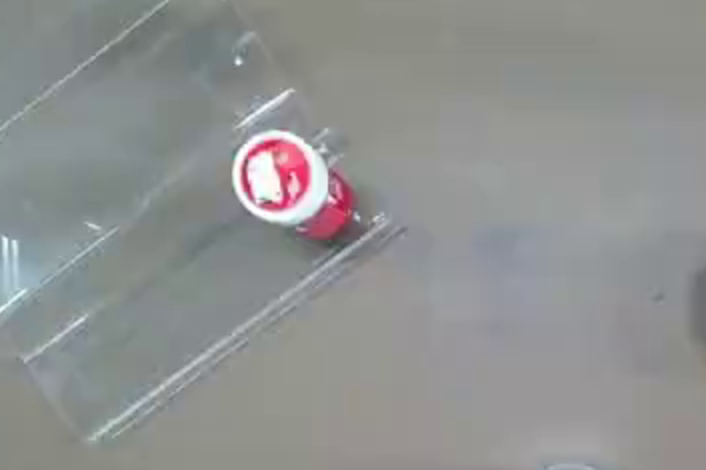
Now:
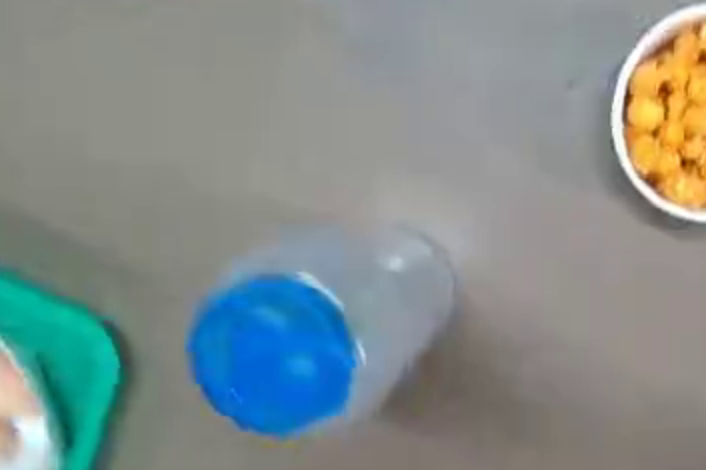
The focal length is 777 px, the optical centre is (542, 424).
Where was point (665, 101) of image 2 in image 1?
out of view
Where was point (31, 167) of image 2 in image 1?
out of view
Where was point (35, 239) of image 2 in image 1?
out of view
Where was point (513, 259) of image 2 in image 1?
[663, 452]
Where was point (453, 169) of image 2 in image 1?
[591, 399]
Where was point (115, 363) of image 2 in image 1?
out of view
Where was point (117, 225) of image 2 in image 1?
out of view
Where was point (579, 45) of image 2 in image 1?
[659, 269]
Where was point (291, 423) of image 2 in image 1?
out of view
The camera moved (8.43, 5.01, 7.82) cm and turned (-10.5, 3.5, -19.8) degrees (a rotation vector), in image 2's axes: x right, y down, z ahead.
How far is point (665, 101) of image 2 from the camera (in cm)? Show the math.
In image 1: out of view, so can't triangulate
Depth: about 44.7 cm
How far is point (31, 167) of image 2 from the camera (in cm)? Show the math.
In image 1: out of view, so can't triangulate
Depth: about 51.4 cm
